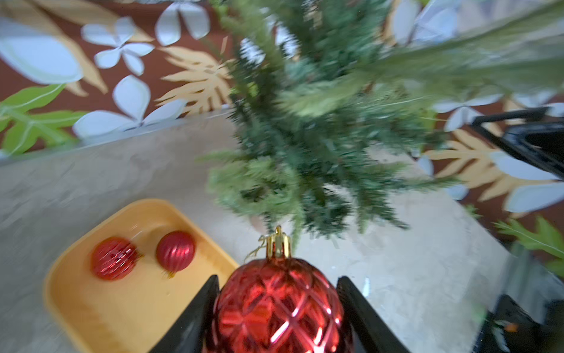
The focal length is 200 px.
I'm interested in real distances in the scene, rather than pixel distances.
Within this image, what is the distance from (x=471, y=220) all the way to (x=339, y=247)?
44.2 cm

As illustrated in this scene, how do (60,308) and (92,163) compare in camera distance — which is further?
(92,163)

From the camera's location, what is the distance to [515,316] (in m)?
0.410

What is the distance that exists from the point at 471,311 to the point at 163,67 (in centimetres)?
80.9

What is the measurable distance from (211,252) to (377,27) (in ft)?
1.091

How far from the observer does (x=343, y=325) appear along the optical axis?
67 mm

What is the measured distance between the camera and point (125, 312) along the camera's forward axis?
0.937 feet

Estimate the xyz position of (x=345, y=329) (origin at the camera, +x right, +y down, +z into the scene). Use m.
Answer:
(0.021, 0.047, 0.066)

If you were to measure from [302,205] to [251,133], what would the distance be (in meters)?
0.082

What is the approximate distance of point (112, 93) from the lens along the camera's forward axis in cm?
40.3

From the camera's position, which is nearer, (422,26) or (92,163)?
(92,163)

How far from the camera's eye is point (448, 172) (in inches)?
25.78

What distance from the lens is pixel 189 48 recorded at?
42.7 centimetres

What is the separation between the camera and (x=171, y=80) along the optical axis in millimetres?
453

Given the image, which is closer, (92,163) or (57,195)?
(57,195)

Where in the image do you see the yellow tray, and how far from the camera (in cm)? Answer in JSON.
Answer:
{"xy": [86, 308], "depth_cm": 27.0}

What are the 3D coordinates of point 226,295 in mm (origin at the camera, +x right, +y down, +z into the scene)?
(-20, 40, 71)

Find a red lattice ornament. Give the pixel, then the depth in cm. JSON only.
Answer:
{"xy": [279, 308], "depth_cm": 6.4}

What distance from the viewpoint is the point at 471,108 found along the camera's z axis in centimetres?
56.1
